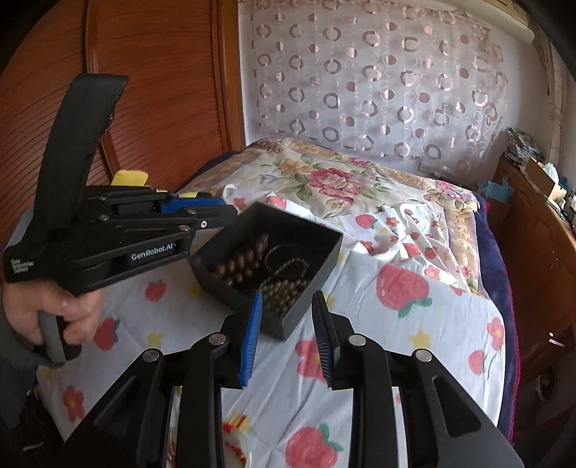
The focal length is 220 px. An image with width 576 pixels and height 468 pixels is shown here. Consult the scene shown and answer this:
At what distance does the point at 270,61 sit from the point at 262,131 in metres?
0.770

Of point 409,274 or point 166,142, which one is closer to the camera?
point 409,274

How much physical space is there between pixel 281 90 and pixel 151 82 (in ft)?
4.635

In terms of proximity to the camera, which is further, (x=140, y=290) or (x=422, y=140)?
(x=422, y=140)

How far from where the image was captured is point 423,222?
0.778m

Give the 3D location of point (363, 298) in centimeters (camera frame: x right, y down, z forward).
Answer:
(9.2, 6.7, 25.0)

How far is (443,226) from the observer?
0.758 m

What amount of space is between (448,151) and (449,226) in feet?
3.830

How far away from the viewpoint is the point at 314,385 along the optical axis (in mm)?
180

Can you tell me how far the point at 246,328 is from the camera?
0.281 feet

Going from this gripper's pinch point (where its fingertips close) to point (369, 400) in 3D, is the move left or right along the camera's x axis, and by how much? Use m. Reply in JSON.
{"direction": "right", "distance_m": 0.022}

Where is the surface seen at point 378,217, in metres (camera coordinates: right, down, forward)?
(0.345, -0.094, 0.789)

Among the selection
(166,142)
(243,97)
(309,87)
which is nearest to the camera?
(166,142)

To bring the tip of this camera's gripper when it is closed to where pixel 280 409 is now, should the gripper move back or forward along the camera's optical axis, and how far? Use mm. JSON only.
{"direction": "forward", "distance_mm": 34}

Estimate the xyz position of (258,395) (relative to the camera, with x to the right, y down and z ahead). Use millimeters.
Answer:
(-27, 145, 173)

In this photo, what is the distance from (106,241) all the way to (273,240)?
9.19 inches

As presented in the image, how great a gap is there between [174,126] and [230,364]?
1.101m

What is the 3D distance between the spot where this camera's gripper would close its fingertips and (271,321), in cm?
6.9

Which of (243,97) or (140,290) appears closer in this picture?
(140,290)

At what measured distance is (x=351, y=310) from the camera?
23.9 centimetres

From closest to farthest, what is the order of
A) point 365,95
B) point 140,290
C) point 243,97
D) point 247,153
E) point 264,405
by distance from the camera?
point 264,405, point 140,290, point 247,153, point 365,95, point 243,97

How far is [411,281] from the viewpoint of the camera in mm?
262

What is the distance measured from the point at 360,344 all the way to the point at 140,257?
10.5cm

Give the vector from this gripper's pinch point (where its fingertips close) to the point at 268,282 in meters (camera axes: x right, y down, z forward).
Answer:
(-0.024, 0.011, 0.136)

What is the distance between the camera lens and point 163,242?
10.2cm

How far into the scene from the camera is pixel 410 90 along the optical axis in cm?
124.4

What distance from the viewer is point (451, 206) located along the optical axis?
845 millimetres
